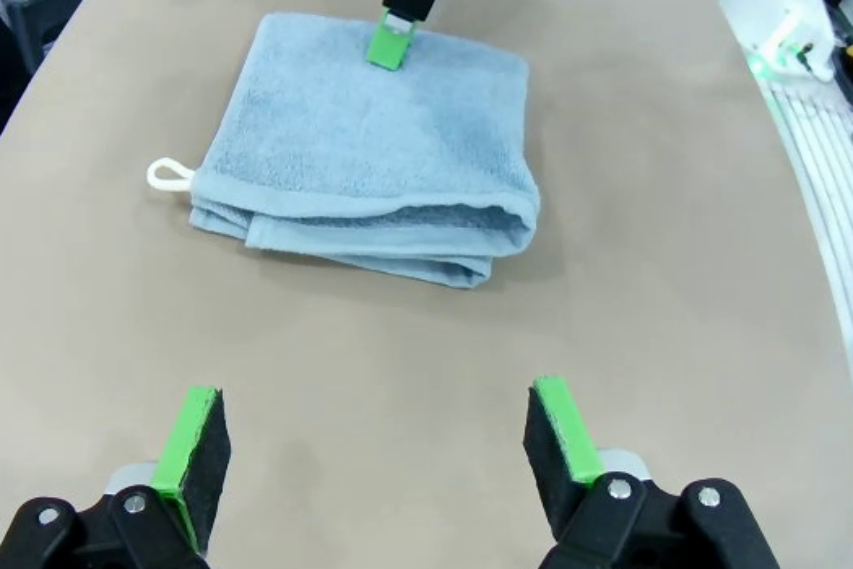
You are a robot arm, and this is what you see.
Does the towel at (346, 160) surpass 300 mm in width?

no

